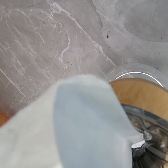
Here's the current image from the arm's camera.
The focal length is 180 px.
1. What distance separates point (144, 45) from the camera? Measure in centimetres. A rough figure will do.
About 24 centimetres.
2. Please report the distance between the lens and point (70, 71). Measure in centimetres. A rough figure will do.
Depth: 28 centimetres.
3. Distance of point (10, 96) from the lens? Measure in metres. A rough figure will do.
Roughly 0.32 metres from the viewpoint.
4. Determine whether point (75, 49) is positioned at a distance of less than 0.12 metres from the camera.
no
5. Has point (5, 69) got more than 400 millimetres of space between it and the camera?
no
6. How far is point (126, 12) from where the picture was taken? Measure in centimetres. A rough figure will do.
Estimated at 24 centimetres.
